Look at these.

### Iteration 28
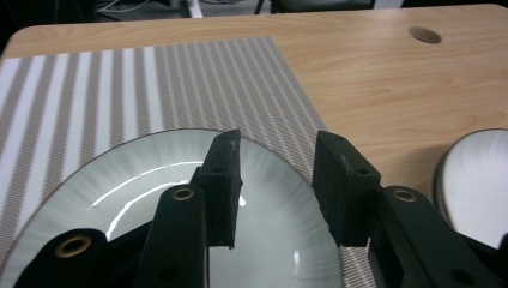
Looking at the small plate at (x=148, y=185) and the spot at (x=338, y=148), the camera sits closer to the spot at (x=338, y=148).
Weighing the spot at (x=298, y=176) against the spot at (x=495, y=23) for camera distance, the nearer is the spot at (x=298, y=176).
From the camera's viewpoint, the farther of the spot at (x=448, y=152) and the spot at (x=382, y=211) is the spot at (x=448, y=152).

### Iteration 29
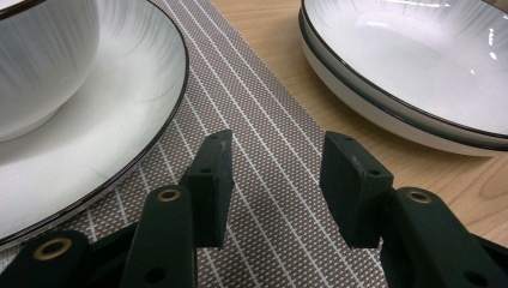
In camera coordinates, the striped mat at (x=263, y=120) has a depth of 15.6cm.

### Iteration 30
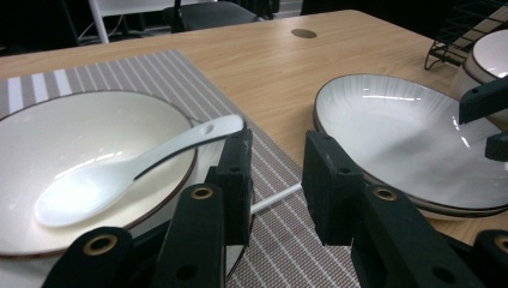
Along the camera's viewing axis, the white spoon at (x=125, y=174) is 15.5cm out.

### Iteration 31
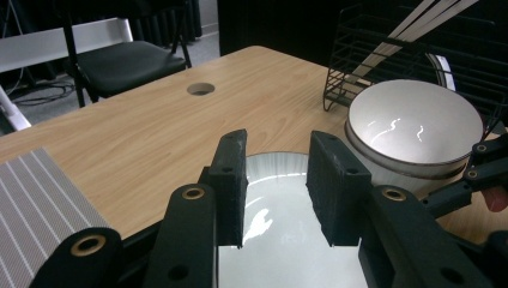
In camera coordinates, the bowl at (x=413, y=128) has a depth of 26.3cm.
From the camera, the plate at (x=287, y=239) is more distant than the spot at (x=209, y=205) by 16.7cm.
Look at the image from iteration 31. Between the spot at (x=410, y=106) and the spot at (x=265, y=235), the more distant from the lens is the spot at (x=410, y=106).

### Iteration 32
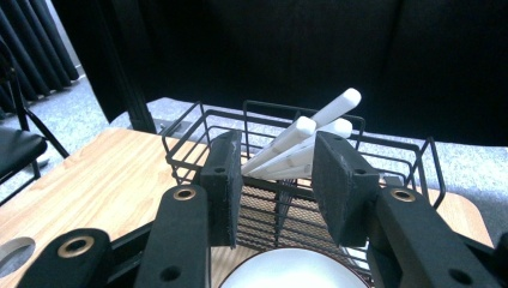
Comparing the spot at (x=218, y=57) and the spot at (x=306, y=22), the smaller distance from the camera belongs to the spot at (x=306, y=22).
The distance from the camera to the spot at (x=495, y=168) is 123.4cm.
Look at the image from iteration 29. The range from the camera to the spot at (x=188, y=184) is 7.2cm.
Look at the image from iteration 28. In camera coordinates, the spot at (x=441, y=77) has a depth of 33.0cm.
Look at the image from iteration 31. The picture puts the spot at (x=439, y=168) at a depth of 21.5cm.
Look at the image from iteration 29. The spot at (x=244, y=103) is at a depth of 16.2cm.
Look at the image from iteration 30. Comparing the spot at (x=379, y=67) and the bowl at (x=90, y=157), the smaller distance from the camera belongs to the bowl at (x=90, y=157).
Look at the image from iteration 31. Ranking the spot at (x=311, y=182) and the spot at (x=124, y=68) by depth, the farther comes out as the spot at (x=124, y=68).
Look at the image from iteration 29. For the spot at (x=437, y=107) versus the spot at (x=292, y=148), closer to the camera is the spot at (x=292, y=148).
